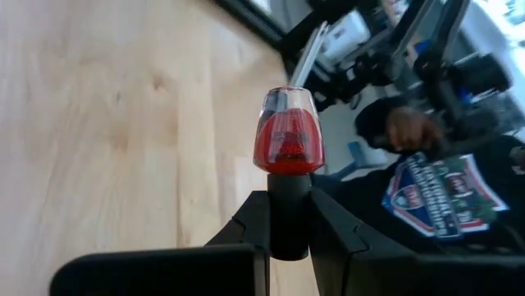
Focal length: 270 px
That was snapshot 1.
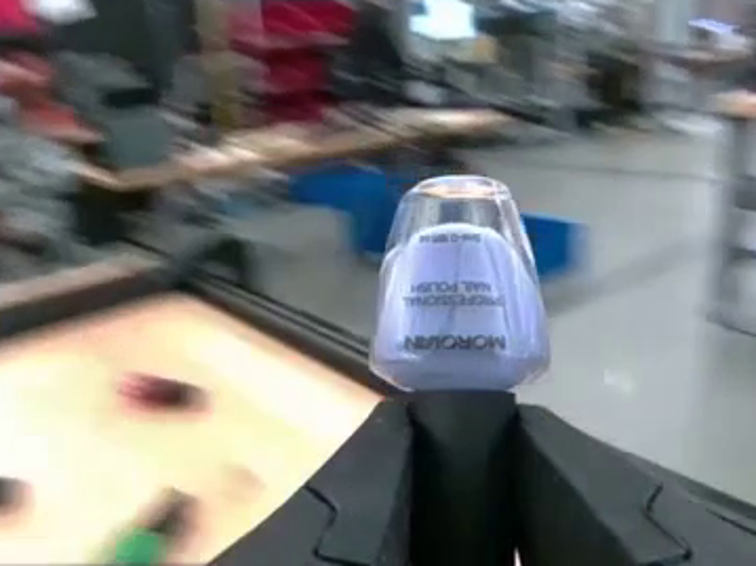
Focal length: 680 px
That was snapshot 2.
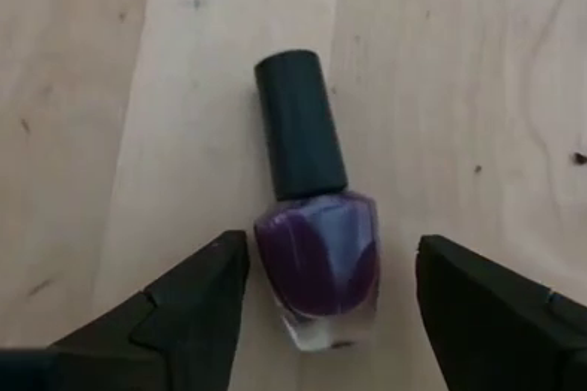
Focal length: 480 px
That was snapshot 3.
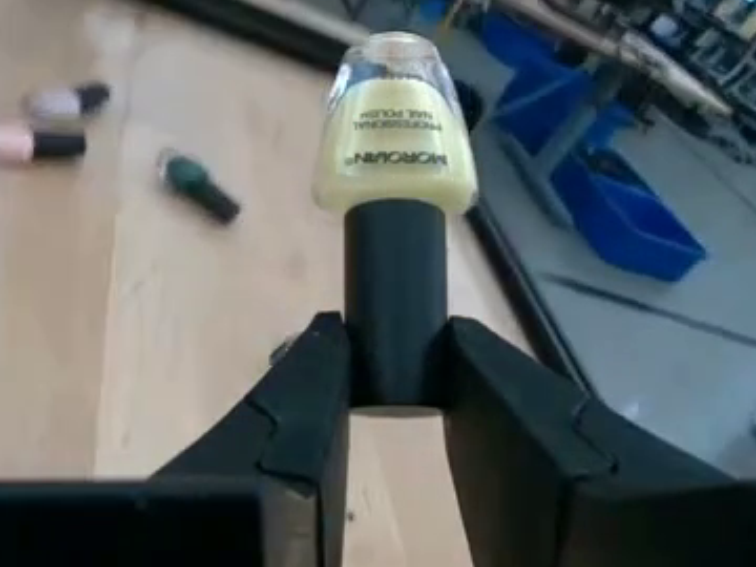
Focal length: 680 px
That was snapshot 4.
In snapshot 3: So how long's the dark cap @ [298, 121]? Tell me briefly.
It's about 3.2 cm long.
